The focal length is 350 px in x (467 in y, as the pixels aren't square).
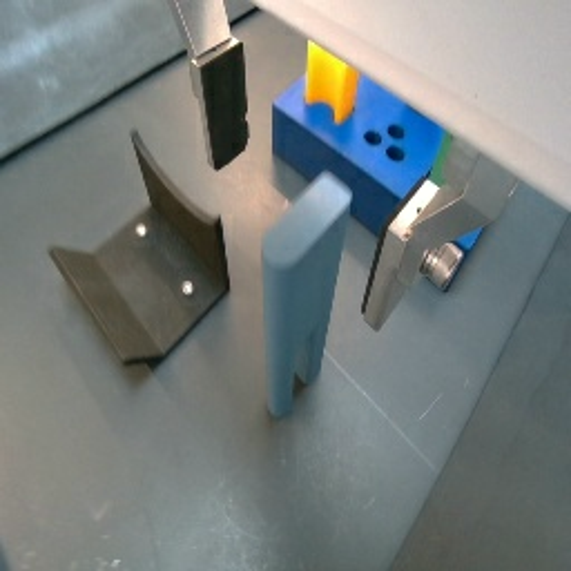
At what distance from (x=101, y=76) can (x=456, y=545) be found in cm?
52.8

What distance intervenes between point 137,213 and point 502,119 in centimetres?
36.7

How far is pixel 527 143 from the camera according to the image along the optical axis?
0.210ft

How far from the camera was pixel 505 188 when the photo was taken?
8.8cm

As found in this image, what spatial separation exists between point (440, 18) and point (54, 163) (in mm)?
454

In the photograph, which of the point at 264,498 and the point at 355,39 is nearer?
the point at 355,39

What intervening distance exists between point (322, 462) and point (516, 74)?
0.789 ft

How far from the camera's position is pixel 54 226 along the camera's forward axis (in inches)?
14.33

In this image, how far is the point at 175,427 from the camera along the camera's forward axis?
0.275 meters

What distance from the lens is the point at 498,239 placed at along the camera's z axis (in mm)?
362

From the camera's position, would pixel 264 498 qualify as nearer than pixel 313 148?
Yes

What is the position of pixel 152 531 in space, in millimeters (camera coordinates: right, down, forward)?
(-88, 130, 242)

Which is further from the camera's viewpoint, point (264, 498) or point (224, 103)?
point (264, 498)

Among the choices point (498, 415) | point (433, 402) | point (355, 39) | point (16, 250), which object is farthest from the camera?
point (16, 250)

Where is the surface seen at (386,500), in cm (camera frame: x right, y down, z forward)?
(7.9, 11.8, 25.2)

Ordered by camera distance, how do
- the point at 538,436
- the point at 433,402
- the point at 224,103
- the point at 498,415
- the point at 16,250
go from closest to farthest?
the point at 224,103, the point at 538,436, the point at 498,415, the point at 433,402, the point at 16,250

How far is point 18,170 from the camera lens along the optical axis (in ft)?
1.314

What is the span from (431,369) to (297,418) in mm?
120

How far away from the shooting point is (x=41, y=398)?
28.3cm

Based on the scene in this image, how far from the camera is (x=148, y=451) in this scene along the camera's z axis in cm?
26.6

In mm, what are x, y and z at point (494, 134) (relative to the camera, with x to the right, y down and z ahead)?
(42, -22, 68)

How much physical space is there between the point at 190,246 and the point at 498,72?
0.304 metres

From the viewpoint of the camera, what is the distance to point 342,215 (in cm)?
17.3
